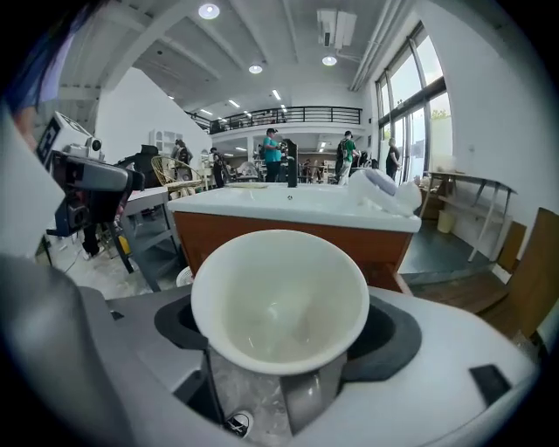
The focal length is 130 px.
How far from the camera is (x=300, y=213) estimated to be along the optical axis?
235 mm

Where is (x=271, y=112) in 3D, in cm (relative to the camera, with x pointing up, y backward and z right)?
(496.7, -518.1, -50.5)

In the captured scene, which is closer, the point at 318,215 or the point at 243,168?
the point at 318,215

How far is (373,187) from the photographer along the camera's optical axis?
226 mm

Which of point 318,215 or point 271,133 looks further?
point 271,133

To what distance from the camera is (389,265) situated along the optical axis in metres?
0.21

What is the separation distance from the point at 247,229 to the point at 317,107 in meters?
6.69

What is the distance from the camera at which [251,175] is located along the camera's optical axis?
279.1 centimetres

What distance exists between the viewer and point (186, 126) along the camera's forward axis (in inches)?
124.98

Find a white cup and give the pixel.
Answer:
(279, 297)

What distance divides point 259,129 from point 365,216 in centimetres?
661.9

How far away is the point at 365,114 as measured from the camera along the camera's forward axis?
3.89m

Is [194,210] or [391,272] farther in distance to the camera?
[194,210]

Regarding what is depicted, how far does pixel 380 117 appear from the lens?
3.26 m

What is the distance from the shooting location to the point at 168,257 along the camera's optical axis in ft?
2.97

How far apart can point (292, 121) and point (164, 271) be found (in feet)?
21.46

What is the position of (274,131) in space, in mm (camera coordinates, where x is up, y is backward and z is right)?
(2142, -2900, -180)

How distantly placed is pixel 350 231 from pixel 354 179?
12.3cm
